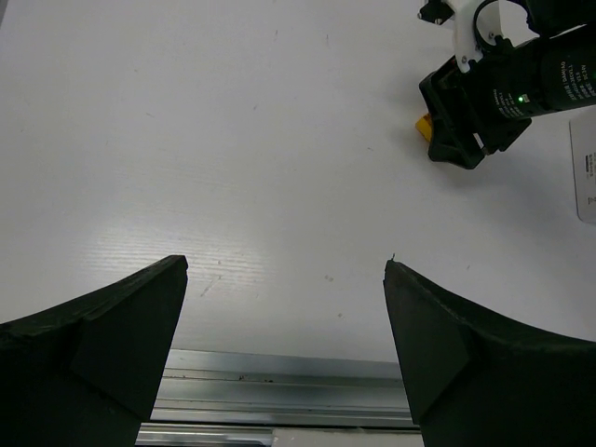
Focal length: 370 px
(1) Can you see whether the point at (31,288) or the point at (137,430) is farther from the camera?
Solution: point at (31,288)
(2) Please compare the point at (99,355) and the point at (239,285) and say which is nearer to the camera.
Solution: point at (99,355)
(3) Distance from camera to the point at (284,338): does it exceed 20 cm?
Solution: yes
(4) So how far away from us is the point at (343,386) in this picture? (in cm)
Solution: 38.1
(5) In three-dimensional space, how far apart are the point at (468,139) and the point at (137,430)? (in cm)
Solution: 35.2
